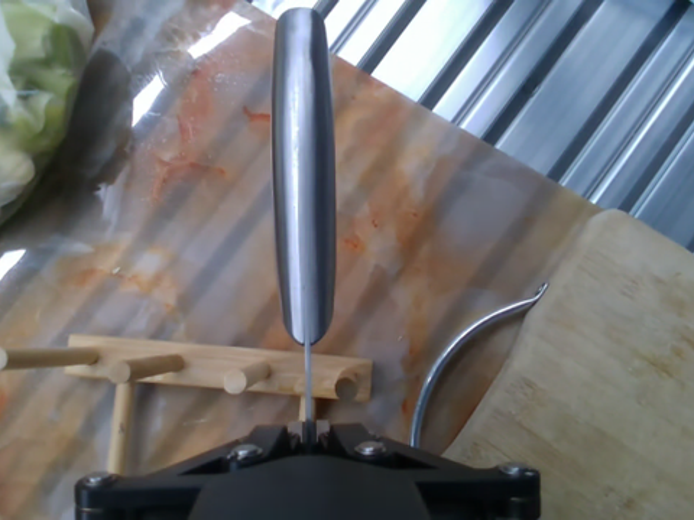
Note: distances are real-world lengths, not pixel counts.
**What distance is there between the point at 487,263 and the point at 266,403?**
5.4 inches

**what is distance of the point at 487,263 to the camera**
13.7 inches

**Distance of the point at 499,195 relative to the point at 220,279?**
6.1 inches

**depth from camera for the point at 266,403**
13.3 inches

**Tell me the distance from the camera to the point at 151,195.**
13.9 inches

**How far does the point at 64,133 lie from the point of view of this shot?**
12.8 inches

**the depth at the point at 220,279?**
13.7 inches

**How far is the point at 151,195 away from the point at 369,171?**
4.7 inches

